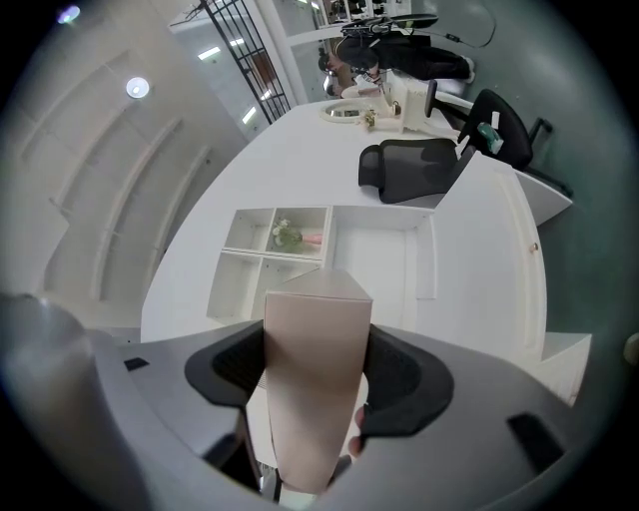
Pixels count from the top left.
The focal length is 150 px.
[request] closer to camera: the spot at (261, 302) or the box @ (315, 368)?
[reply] The box @ (315, 368)
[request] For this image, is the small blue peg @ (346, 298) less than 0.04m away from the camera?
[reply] No small blue peg in view, so I can't say.
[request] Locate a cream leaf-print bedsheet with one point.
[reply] I don't see the cream leaf-print bedsheet anywhere in the frame.
